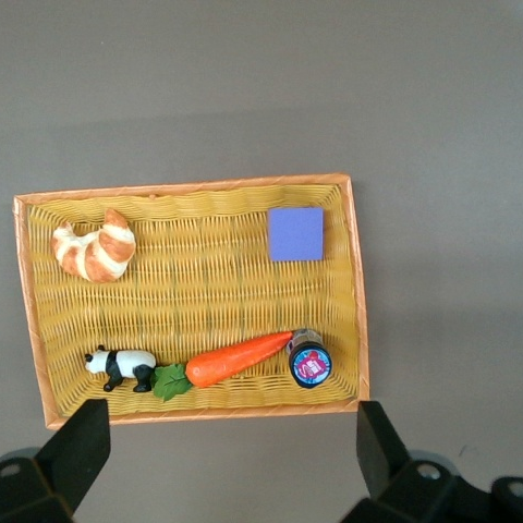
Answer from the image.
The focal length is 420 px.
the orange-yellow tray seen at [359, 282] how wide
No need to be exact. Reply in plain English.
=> The orange-yellow tray seen at [359, 282] has a width of 11 inches.
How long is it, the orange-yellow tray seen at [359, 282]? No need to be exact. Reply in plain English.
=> Taking its longest dimension, the orange-yellow tray seen at [359, 282] measures about 16 inches.
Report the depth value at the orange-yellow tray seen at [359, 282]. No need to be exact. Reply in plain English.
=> The orange-yellow tray seen at [359, 282] is at a depth of 19 inches.
